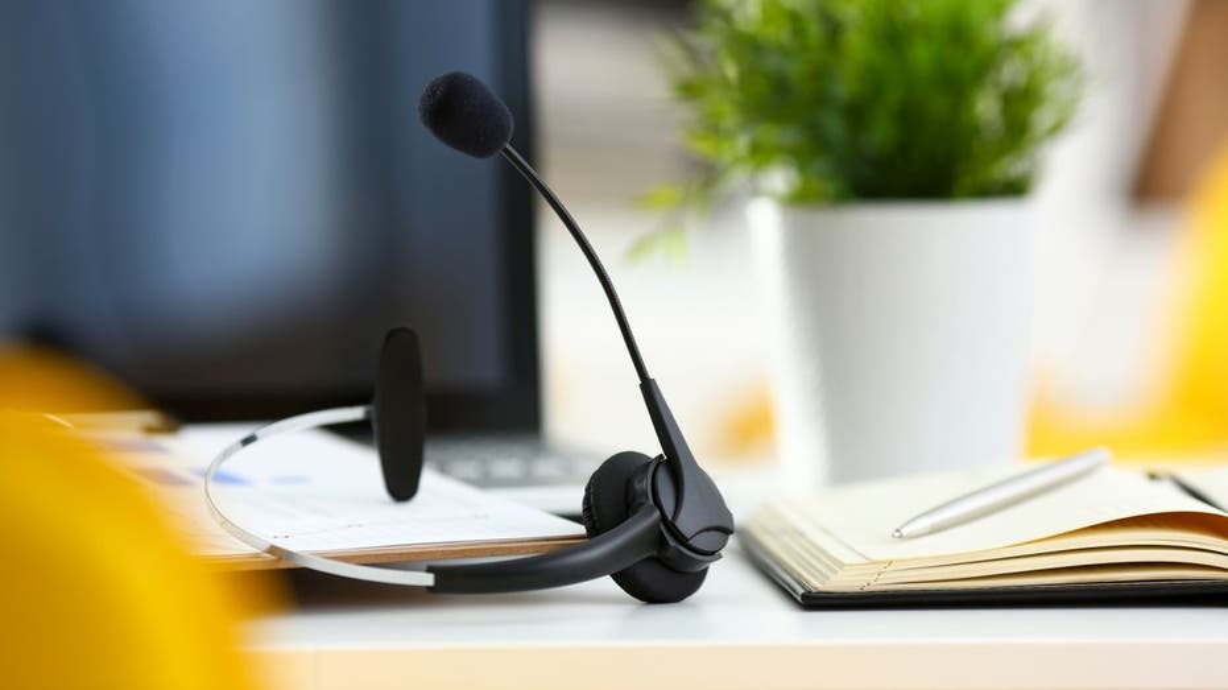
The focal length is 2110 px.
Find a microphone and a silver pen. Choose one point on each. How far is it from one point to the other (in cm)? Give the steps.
Microphone: at (493, 135), depth ≈ 75.5 cm
Silver pen: at (1003, 494), depth ≈ 80.1 cm
Offset across the image ≈ 23.1 cm
Depth offset = 80.1 - 75.5 = 4.6 cm
Total distance = √(offset across the image² + depth offset²) = √(23.1² + 4.6²) = 23.6 cm
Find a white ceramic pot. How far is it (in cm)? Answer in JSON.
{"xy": [896, 334], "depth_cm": 102.1}
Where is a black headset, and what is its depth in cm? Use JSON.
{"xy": [620, 496], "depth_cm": 76.6}
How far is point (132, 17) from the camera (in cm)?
113.4
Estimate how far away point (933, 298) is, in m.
1.019
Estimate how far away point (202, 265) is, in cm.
114.7
